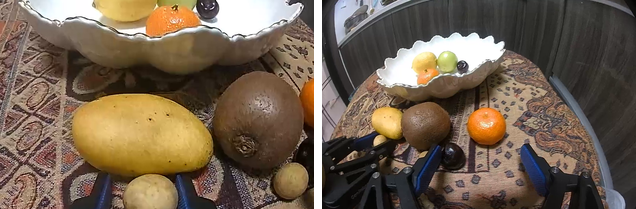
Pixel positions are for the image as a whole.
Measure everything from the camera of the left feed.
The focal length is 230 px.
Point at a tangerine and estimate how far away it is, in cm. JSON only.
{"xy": [172, 21], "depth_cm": 16.5}
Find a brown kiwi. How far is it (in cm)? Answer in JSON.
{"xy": [258, 120], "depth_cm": 10.4}
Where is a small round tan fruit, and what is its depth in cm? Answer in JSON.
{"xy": [150, 198], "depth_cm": 10.0}
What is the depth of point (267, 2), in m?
0.202
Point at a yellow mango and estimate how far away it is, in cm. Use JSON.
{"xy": [142, 135], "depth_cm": 11.0}
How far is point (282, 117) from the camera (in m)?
0.103
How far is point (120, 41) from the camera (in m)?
0.121
